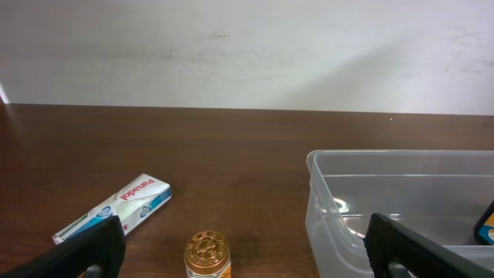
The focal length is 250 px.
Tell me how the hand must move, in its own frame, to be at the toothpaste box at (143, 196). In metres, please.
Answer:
In the end effector's own frame, reaching the toothpaste box at (143, 196) takes a move of 0.131 metres to the left, 0.129 metres down and 0.177 metres forward.
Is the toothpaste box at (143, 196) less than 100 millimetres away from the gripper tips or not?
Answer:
No
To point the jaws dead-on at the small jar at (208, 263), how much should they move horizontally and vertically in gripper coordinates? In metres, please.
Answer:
To center the small jar at (208, 263) on the tool axis, the gripper moves 0.033 metres to the left and 0.118 metres down.
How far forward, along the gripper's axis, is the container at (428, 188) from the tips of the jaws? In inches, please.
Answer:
In the pointing direction, the distance still to close between the jaws and the container at (428, 188) is 7.3 inches.
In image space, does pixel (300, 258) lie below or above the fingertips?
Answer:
Pixel (300, 258) appears below the fingertips in the photo.
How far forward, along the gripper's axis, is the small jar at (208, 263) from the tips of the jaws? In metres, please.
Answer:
The forward offset of the small jar at (208, 263) from the gripper's fingertips along the gripper's pointing direction is 0.075 metres.
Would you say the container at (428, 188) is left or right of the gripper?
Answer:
From the hand's current position, the container at (428, 188) is to the right.
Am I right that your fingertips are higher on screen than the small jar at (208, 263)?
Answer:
Yes.
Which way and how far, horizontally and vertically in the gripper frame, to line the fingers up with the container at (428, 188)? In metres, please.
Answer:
The sideways and vertical offset from the gripper's axis to the container at (428, 188) is 0.227 metres to the right and 0.121 metres down.
